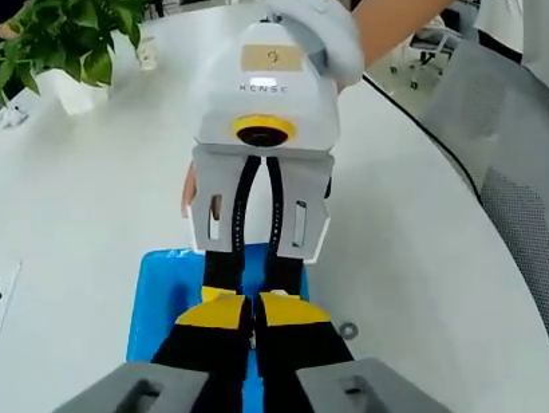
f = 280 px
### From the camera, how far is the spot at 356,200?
30.2 cm

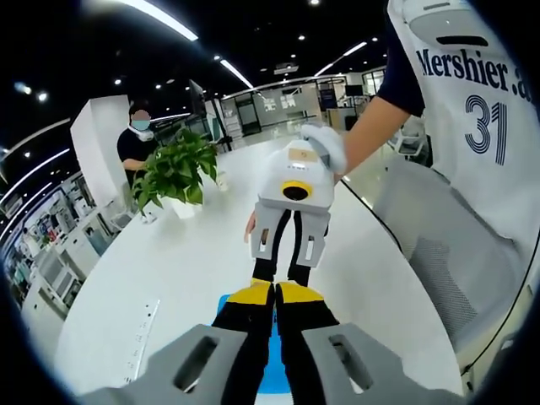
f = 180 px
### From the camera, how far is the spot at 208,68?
316.9 cm

